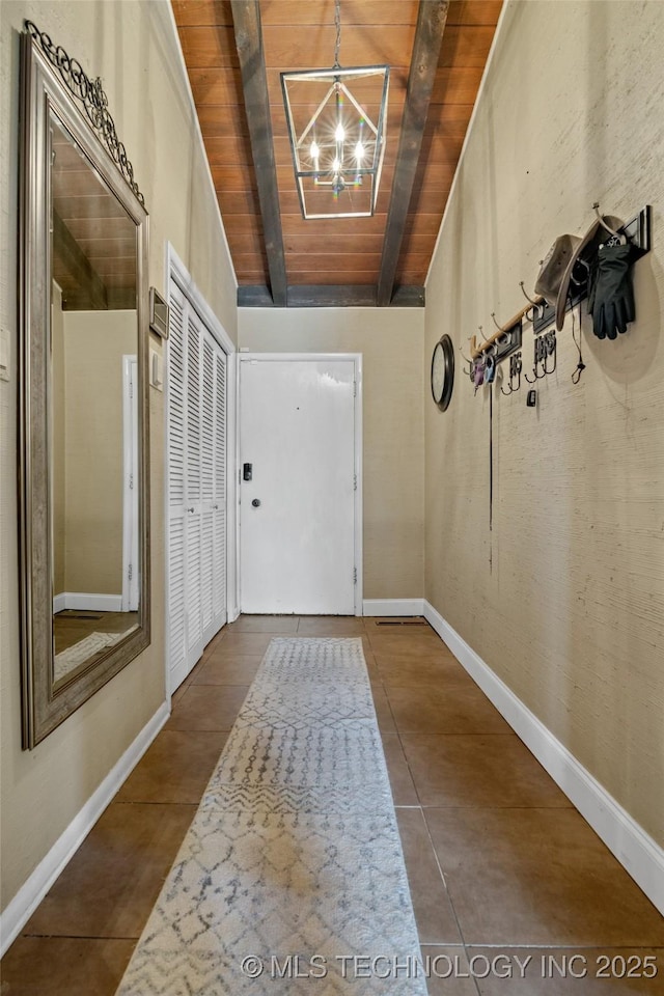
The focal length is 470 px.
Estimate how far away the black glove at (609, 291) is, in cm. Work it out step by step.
Opposite edges: (612, 245), (611, 340)
True size ≈ 24.8 cm
Size in pixels = sqrt((612 - 611)^2 + (340 - 245)^2) = 95 px
Depth = focal length * true size / size in pixels = 470 * 24.8 / 95 = 122.7 cm
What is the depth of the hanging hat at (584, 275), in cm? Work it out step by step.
Opposite edges: (623, 223), (556, 326)
True size ≈ 35.4 cm
Size in pixels = sqrt((623 - 556)^2 + (326 - 223)^2) = 123 px
Depth = focal length * true size / size in pixels = 470 * 35.4 / 123 = 135.3 cm
